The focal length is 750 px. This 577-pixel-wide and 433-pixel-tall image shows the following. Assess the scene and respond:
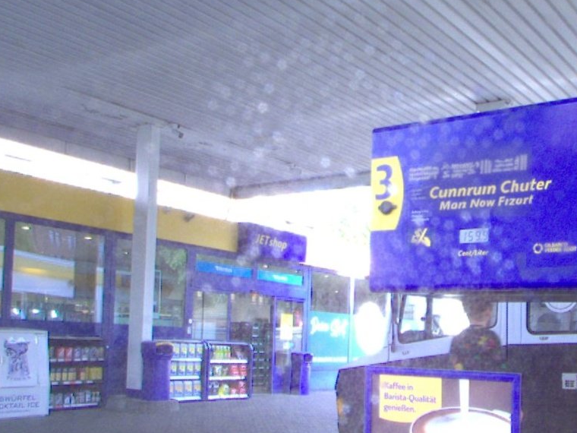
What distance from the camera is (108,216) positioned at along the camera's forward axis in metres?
13.2

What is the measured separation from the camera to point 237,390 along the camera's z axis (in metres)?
14.8

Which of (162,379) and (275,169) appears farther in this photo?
(275,169)

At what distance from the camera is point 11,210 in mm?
11770

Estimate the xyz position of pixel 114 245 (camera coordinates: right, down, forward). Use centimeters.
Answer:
(-300, 53, 1333)

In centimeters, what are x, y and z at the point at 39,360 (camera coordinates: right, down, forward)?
(-358, 203, 1097)

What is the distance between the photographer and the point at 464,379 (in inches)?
184

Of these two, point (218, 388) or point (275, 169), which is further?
point (275, 169)

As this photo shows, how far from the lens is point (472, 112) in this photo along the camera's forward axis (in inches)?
55.9

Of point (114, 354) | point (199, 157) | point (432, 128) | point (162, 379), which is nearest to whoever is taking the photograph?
point (432, 128)

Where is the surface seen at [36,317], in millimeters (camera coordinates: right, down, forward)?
(-4084, 1610, 12461)

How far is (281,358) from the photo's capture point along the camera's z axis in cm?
1744

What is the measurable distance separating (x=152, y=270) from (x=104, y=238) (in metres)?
1.20

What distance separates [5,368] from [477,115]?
10301mm

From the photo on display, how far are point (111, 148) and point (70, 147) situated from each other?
74cm

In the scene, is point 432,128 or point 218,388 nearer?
point 432,128

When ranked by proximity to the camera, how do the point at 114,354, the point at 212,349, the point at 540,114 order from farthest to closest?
the point at 212,349
the point at 114,354
the point at 540,114

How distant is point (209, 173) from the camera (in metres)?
16.6

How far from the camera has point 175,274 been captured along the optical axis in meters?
21.2

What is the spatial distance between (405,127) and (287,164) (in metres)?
13.9

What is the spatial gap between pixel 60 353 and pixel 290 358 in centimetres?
643

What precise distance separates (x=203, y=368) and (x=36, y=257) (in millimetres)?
5927

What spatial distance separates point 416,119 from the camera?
1.44 meters
